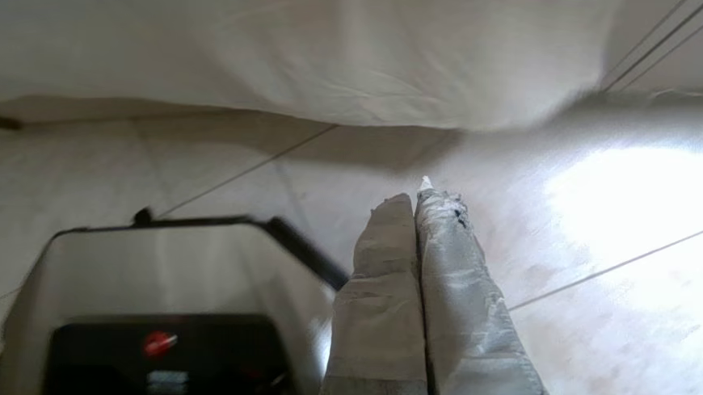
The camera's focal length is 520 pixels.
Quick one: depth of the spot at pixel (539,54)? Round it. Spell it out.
Thirty-two centimetres.
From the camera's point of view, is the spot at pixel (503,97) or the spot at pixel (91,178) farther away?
The spot at pixel (91,178).
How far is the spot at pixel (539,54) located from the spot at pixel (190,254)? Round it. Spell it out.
Thirty-seven centimetres.
